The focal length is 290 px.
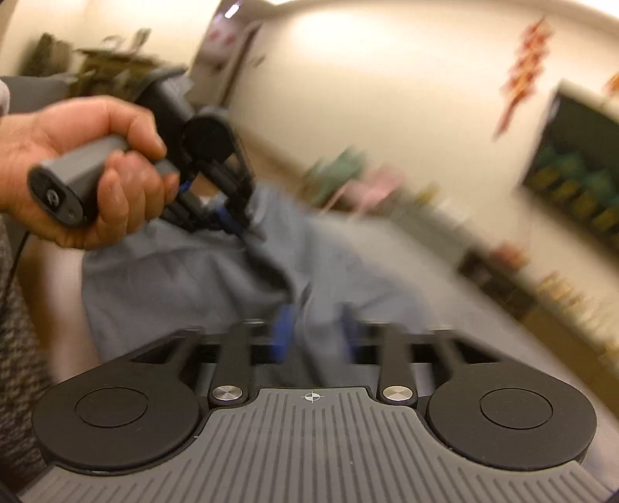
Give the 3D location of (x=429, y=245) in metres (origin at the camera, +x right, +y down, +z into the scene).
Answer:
(0.710, -0.031, 1.696)

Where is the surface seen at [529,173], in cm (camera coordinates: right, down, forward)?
(134.1, -48.0, 139.2)

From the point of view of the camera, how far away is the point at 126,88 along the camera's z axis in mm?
2879

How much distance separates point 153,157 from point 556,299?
1939mm

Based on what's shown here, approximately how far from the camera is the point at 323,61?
2.90 metres

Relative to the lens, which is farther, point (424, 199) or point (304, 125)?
point (304, 125)

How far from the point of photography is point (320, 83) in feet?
9.60

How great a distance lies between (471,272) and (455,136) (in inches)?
39.97

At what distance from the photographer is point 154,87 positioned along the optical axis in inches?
7.20

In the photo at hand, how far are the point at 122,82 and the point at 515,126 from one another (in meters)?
4.45

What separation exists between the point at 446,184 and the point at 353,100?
1.33m

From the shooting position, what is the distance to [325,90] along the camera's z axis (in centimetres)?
287.1

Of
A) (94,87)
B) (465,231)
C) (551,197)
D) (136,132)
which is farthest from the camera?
(94,87)

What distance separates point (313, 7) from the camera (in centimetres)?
309.1

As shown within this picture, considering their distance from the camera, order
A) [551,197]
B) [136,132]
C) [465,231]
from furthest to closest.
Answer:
1. [465,231]
2. [551,197]
3. [136,132]

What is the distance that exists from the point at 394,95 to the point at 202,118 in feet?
8.26

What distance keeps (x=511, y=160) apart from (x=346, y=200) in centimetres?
133.9

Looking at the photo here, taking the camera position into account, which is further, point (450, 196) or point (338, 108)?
point (338, 108)

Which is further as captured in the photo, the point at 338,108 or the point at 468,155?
the point at 338,108

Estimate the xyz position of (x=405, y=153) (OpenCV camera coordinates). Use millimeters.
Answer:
(734, -792, 2181)

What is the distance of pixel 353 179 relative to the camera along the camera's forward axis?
242.6 centimetres

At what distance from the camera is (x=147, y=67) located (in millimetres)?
2812

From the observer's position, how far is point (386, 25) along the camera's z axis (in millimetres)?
2252
